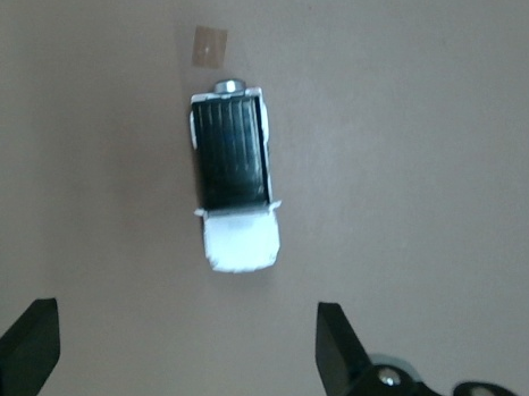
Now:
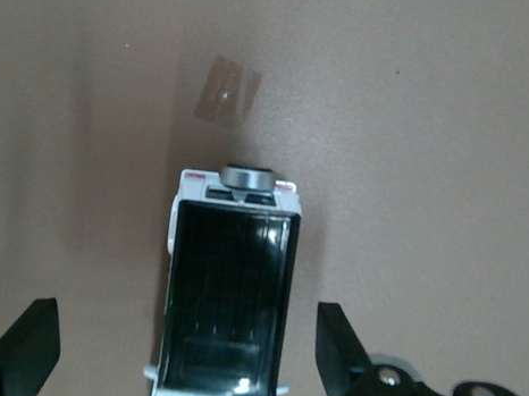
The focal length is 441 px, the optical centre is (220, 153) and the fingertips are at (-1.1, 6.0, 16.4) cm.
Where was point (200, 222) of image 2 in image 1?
[205, 113]
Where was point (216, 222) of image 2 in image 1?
[214, 111]
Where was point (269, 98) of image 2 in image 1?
[235, 44]
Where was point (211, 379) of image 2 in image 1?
[233, 195]
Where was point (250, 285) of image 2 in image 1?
[241, 144]
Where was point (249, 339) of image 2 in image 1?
[246, 168]
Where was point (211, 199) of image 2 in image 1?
[209, 99]
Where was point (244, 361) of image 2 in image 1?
[248, 180]
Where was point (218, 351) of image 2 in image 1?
[232, 179]
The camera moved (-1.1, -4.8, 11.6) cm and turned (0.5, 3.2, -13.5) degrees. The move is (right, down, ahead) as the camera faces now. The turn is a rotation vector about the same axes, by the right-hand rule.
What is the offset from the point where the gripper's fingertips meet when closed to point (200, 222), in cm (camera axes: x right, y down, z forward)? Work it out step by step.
Match in image 1: (205, 113)
Lens distortion: small
Without the rotation = (205, 113) rotated by (-0.5, -3.2, 13.5) degrees = (190, 111)
Disparity in y = 111 - 222 = -111 px
Pixels from centre = 111 - 153 = -42 px
Depth = (focal length * move down - pixels from centre * move ahead) / disparity = (441 * (-4.8) - (-42) * 11.6) / (-111) = (-2116.8 - (-487.2)) / (-111) = -1629.6 / (-111) = 14.7 cm
Right of the camera = (x - centre x) * depth / focal length = (200 - 220) * 14.7 / 441 = -0.7 cm
Down from the camera = (y - centre y) * depth / focal length = (222 - 153) * 14.7 / 441 = 2.3 cm
From the fingertips = (right, down, depth) - fingertips = (-0.7, 2.3, 14.7) - (-1.1, 6.0, 16.4) = (0.4, -3.7, -1.7) cm
If I closed now, would that point be between the fingertips? no
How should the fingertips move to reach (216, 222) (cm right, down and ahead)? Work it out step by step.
Match in image 1: (214, 111)
Lens distortion: small
Without the rotation = (214, 111) rotated by (-0.5, -3.2, 13.5) degrees = (199, 112)
Disparity in y = 112 - 222 = -110 px
Pixels from centre = 112 - 153 = -41 px
Depth = (focal length * move down - pixels from centre * move ahead) / disparity = (441 * (-4.8) - (-41) * 11.6) / (-110) = (-2116.8 - (-475.6)) / (-110) = -1641.2 / (-110) = 14.9 cm
Right of the camera = (x - centre x) * depth / focal length = (216 - 220) * 14.9 / 441 = -0.1 cm
Down from the camera = (y - centre y) * depth / focal length = (222 - 153) * 14.9 / 441 = 2.3 cm
From the fingertips = (right, down, depth) - fingertips = (-0.1, 2.3, 14.9) - (-1.1, 6.0, 16.4) = (1.0, -3.7, -1.5) cm
If I closed now, would that point be between the fingertips? no
